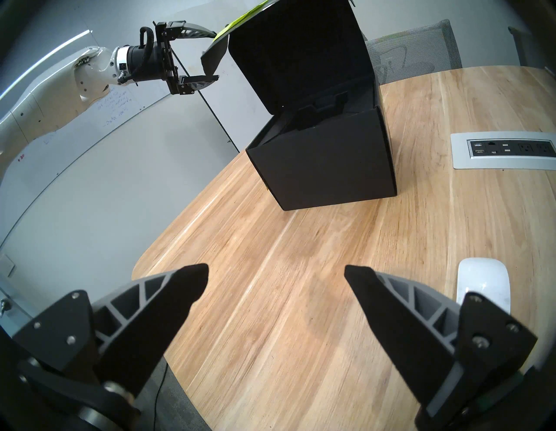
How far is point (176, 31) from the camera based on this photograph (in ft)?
1.026

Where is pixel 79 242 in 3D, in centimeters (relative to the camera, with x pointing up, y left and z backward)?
(-25.1, 151.4, -140.0)

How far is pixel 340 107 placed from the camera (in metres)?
0.409

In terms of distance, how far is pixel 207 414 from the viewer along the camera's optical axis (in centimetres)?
21.5

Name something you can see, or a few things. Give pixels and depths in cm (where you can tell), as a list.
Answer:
- white mouse (481, 283)
- black insert (316, 116): 43.6 cm

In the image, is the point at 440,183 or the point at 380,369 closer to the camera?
the point at 380,369

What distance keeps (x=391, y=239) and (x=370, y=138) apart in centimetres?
14.3

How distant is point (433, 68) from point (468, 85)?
280 millimetres

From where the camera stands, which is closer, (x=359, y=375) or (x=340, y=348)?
(x=359, y=375)

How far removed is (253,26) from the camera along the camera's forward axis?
37.8 centimetres

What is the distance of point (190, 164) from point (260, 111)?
962mm

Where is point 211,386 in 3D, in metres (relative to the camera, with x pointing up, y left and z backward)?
(-0.234, 0.084, -0.243)

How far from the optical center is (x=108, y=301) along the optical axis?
6.2 cm

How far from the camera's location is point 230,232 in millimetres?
498

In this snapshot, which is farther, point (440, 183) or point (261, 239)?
point (261, 239)

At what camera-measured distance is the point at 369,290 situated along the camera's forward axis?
8.5cm

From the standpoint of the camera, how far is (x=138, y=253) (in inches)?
68.04

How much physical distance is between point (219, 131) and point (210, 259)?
81.02 inches
